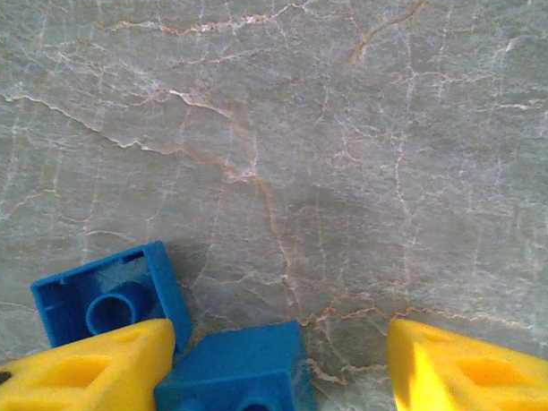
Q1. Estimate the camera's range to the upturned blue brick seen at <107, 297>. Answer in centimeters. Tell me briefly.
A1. The depth of the upturned blue brick seen at <107, 297> is 10.2 cm.

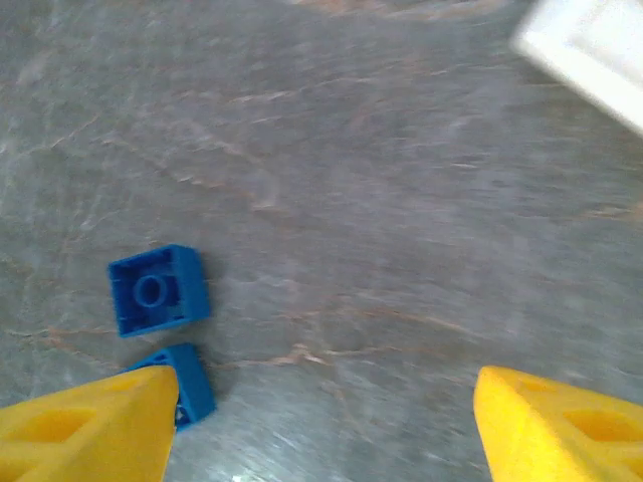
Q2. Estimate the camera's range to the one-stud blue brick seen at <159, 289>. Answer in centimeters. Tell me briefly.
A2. The depth of the one-stud blue brick seen at <159, 289> is 16.6 cm.

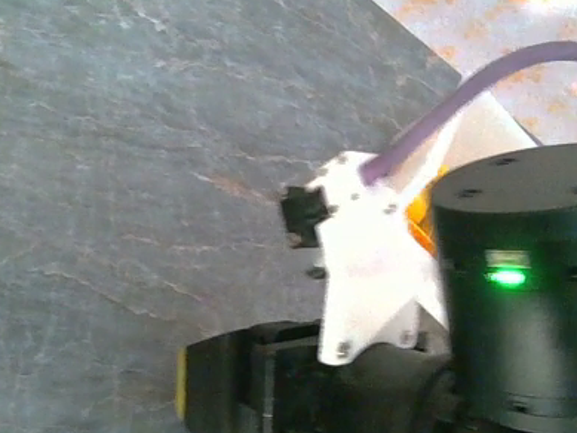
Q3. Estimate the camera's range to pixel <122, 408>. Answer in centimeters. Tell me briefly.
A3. The depth of pixel <122, 408> is 27.6 cm.

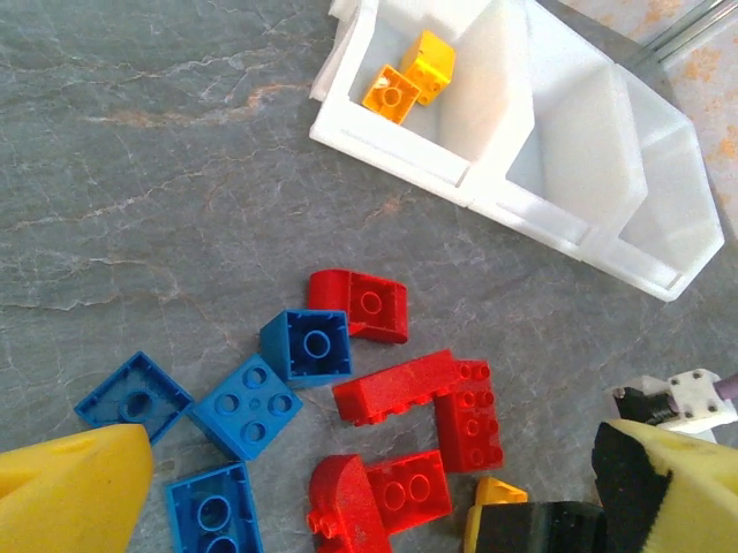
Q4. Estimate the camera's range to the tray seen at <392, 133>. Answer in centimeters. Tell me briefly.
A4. The depth of the tray seen at <392, 133> is 27.9 cm.

